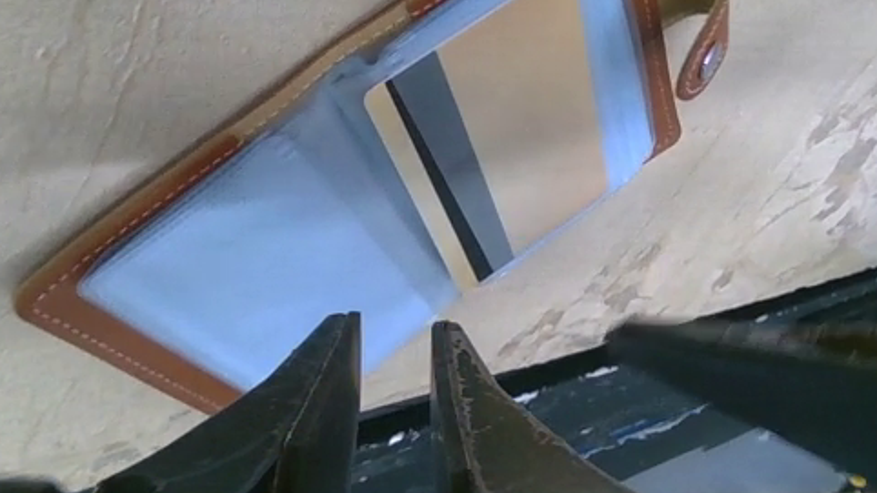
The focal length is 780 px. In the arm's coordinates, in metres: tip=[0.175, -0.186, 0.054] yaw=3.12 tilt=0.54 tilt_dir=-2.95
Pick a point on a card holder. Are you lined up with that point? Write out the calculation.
Card holder: pixel (479, 113)
Where the gripper would land: (304, 202)
Gap right in the picture ≈ 0.044 m
Gap up in the picture ≈ 0.011 m
Picture right, in the arm's axes = (cos(yaw), sin(yaw)) = (cos(3.12), sin(3.12)) = (-1.000, 0.022)
Picture up, in the arm's axes = (-sin(yaw), cos(yaw)) = (-0.022, -1.000)
Move = gap right * picture right + gap up * picture up = 0.044 * (-1.000, 0.022) + 0.011 * (-0.022, -1.000) = (-0.044, -0.010) m
New position = tip + move = (0.175, -0.186) + (-0.044, -0.010) = (0.131, -0.196) m
Length of the move = sqrt((-0.044)^2 + (-0.010)^2) = 0.045 m
Lined up (within 0.02 m)? 0.045 >= 0.02, so no
